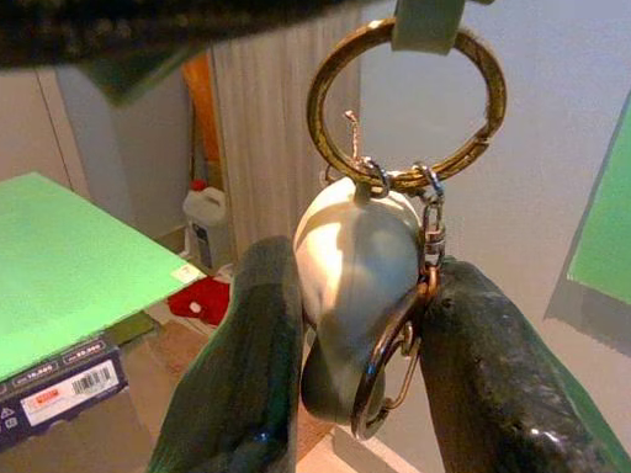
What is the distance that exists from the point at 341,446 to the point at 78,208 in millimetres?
590

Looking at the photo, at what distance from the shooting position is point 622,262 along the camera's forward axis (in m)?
0.436

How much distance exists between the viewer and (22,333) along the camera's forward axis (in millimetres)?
446

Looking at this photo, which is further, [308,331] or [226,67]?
[226,67]

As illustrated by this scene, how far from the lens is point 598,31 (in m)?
0.390

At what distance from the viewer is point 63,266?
543mm

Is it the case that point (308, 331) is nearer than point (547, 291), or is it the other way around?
point (308, 331)

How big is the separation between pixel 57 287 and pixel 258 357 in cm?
51.6

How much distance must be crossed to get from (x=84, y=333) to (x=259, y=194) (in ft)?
2.044

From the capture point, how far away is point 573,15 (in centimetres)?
39.8

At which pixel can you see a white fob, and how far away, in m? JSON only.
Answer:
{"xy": [349, 217], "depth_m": 0.086}

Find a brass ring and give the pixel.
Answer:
[319,113]

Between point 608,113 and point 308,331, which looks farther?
point 608,113

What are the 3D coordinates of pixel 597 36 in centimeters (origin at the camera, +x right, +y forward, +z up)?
(22.2, 39.2, 15.8)

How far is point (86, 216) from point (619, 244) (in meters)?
0.609

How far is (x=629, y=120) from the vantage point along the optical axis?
391mm

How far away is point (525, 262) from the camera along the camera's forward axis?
0.517 m

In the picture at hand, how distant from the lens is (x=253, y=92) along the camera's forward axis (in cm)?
91.9

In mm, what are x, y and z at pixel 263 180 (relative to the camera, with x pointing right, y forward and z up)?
(-108, 1004, 114)
